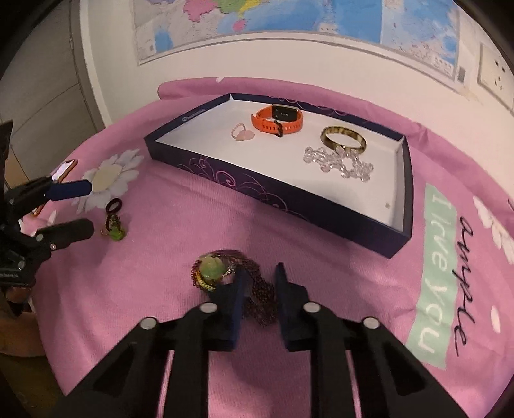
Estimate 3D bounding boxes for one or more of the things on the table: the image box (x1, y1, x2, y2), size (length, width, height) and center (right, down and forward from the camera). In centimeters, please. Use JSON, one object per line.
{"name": "dark blue box", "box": [145, 94, 413, 258], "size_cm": [30.6, 10.8, 2.8], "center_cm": [-0.5, -3.9, 18.0]}

